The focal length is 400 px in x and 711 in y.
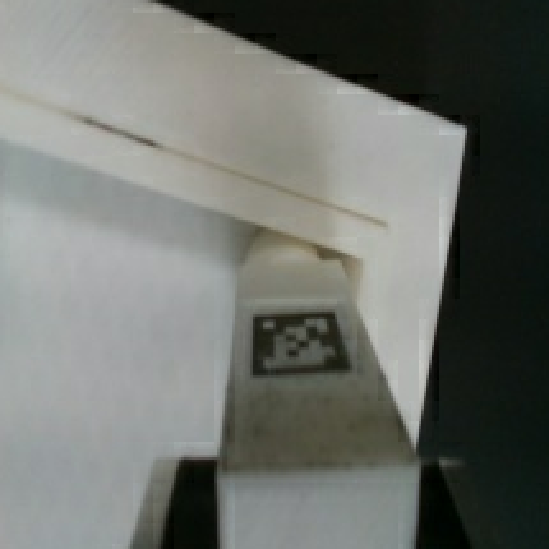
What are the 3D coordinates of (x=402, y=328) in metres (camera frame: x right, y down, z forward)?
(0.041, 0.010, 0.128)

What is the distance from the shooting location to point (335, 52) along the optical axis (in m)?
0.142

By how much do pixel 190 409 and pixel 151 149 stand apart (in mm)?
63

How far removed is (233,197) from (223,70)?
0.067ft

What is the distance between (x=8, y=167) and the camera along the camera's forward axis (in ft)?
0.450

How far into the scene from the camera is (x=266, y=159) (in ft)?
0.385

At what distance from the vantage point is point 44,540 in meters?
0.157

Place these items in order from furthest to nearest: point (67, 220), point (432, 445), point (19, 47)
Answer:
point (432, 445)
point (67, 220)
point (19, 47)

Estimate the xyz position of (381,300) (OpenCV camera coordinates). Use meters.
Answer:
(0.034, 0.005, 0.127)

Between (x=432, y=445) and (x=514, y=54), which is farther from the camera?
(x=432, y=445)

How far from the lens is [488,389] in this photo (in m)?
0.166

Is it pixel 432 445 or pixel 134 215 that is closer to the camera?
pixel 134 215

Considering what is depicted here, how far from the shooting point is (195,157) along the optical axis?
0.380ft

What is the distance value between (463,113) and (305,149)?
69 millimetres

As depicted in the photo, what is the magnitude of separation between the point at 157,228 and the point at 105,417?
0.149 ft

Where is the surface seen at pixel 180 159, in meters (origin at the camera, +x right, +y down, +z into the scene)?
(-0.027, -0.018, 0.116)

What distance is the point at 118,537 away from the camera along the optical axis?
0.160 meters

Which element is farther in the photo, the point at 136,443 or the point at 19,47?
the point at 136,443

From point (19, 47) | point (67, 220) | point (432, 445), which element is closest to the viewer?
point (19, 47)

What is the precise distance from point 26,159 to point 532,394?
0.200 m

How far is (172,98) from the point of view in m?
0.113

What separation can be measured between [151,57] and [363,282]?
0.072 metres

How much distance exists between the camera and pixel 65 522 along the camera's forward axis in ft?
0.515
